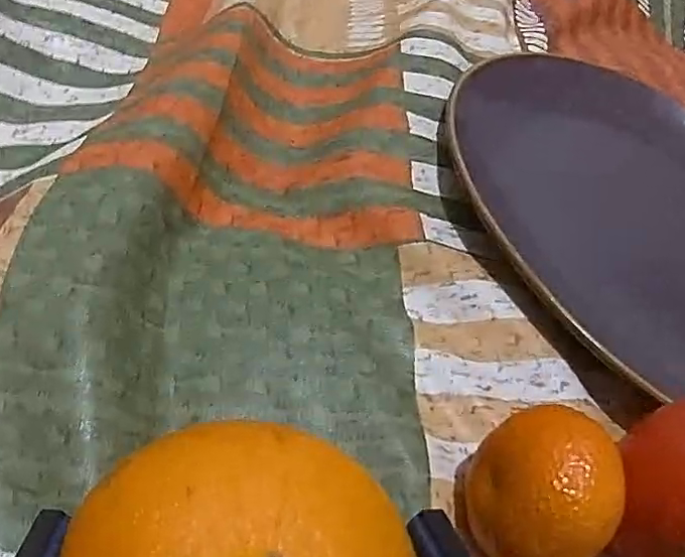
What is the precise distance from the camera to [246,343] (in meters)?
0.15

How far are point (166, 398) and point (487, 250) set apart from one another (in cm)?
10.6

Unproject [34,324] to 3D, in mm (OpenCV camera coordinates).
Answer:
(-67, 9, 123)

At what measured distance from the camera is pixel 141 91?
0.19 meters

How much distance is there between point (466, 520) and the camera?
0.429 ft

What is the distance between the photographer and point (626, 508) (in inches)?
4.80

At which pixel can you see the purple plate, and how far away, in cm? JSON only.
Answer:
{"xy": [648, 248], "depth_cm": 21.4}

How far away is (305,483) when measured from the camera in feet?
0.30

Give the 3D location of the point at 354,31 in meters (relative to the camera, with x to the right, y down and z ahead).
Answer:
(0.008, -0.115, 0.272)

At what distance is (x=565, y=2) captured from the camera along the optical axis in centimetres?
34.0

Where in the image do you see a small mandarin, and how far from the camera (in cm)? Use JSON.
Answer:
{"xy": [544, 486], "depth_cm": 11.4}

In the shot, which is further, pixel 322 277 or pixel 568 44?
pixel 568 44

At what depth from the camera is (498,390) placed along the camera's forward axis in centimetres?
15.8

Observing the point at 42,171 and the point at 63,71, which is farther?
the point at 63,71

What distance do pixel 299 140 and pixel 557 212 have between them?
3.68 inches

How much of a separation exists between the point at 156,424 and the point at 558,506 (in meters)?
0.09

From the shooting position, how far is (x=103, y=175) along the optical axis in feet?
0.50

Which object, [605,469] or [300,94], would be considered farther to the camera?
[300,94]

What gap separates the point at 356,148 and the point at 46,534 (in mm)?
157
